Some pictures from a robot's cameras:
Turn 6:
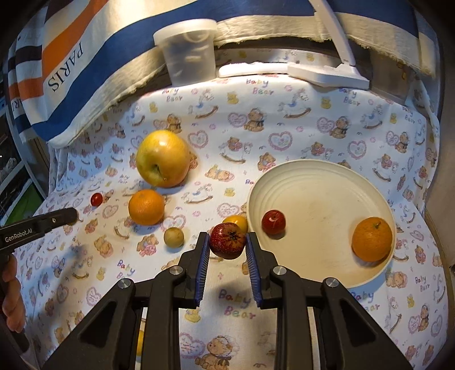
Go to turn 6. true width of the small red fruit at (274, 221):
2.6 centimeters
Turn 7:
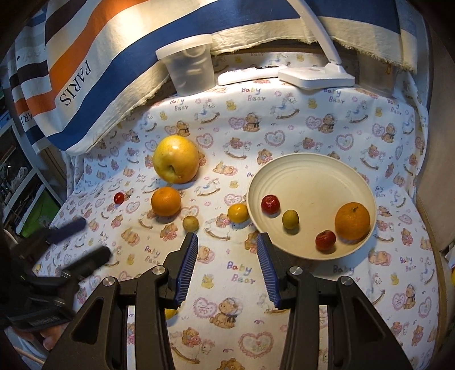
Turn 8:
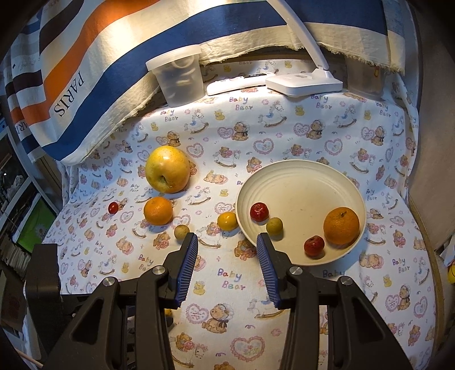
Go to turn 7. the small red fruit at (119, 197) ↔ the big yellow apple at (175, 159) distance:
16.4 centimeters
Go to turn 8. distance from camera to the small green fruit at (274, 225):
21.3 centimeters
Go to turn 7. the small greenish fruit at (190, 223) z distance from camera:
23.7 centimeters
